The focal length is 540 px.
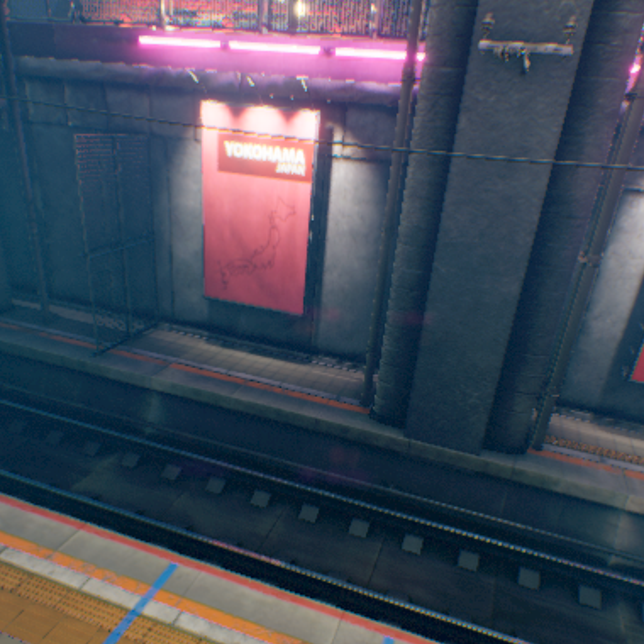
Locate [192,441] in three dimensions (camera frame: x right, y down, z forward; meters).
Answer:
(-2.95, 2.77, 12.10)

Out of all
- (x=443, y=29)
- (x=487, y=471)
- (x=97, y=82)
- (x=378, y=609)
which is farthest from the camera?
(x=97, y=82)

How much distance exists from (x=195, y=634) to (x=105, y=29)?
526 inches

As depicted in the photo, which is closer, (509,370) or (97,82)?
(509,370)

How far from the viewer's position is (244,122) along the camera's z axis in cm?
1208

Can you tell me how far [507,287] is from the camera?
30.3 ft

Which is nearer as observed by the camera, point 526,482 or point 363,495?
point 526,482

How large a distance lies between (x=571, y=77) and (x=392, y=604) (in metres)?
8.13

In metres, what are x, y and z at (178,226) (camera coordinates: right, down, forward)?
(-3.64, -2.35, 14.19)

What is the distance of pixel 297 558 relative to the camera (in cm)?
900

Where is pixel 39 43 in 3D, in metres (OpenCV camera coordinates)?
(-6.96, -6.76, 14.28)

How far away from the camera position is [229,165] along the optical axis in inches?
491

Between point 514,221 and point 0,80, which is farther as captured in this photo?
point 0,80

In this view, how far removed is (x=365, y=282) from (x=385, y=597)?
23.6 feet

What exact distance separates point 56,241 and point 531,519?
14090 millimetres

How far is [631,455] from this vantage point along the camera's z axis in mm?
10736

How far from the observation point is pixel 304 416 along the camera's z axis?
445 inches

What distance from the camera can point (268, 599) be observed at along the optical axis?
670cm

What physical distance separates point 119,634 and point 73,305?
11.8 m

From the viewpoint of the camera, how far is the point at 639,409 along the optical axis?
11708mm

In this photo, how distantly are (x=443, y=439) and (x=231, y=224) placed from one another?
22.4 ft

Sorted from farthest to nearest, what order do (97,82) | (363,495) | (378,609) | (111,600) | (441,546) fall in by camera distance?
(97,82), (363,495), (441,546), (378,609), (111,600)

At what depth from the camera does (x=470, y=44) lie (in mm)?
8804
